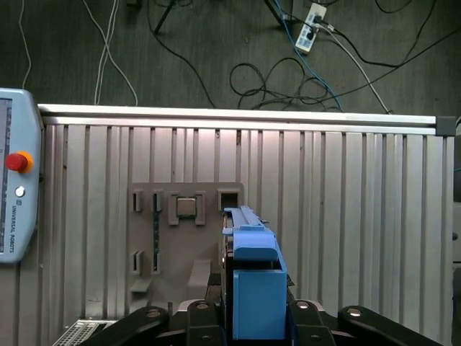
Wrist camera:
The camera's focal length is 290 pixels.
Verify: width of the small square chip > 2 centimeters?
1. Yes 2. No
1
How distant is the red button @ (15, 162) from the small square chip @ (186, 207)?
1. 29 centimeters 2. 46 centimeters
1
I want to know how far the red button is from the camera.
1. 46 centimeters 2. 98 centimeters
1
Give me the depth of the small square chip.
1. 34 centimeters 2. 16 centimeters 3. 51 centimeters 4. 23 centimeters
3
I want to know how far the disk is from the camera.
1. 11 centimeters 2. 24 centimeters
1
